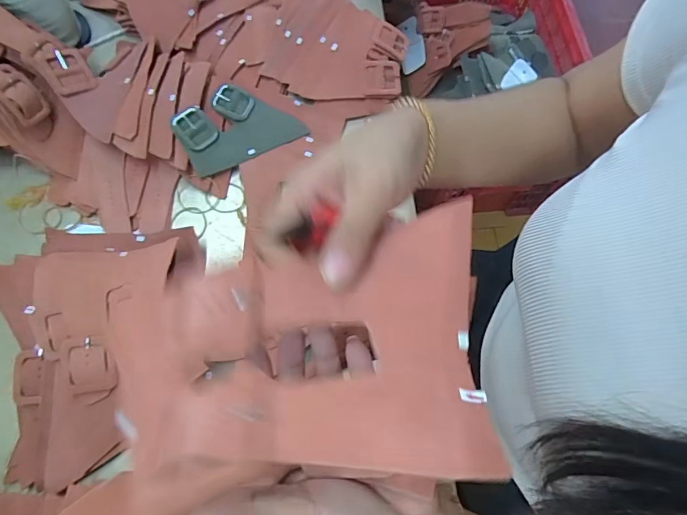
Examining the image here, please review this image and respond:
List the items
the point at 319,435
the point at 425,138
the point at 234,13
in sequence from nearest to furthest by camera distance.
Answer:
the point at 319,435, the point at 425,138, the point at 234,13

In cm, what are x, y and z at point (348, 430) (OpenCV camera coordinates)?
(0.2, 6.4, 16.0)

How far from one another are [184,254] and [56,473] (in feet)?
0.781

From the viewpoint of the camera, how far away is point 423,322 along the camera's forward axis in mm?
213

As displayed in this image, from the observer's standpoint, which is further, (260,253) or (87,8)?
(87,8)

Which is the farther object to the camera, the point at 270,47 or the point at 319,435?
the point at 270,47

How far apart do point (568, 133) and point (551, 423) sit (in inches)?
8.66

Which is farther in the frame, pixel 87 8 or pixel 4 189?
pixel 87 8

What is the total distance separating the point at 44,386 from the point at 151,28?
0.439m

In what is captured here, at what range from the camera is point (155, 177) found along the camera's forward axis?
0.529 meters

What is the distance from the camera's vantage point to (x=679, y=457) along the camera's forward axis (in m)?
0.176

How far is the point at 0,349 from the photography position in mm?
469

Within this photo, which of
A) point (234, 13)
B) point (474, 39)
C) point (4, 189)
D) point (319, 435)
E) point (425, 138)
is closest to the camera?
point (319, 435)

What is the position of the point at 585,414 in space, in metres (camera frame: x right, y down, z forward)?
(0.123, 0.080, 0.219)

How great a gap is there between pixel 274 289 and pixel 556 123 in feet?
0.857

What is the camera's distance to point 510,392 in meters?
0.372

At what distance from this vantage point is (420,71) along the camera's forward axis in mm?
816

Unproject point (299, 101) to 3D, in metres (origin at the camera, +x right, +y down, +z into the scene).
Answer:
(-0.058, -0.204, 0.563)

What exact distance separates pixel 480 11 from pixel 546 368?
2.562 feet

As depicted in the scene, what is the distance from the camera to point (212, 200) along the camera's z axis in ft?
1.735

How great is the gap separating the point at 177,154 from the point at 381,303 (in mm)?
388

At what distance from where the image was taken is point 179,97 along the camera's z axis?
1.727 ft

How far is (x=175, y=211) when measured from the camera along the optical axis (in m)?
0.522
